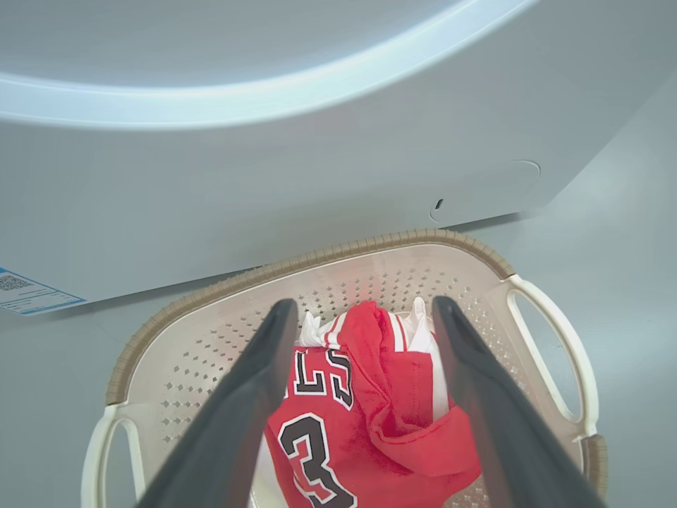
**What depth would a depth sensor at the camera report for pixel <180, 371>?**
approximately 242 millimeters

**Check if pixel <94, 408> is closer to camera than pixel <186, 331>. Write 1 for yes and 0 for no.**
0

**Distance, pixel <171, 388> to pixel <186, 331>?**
approximately 44 millimeters

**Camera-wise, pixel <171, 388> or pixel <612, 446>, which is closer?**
pixel <171, 388>

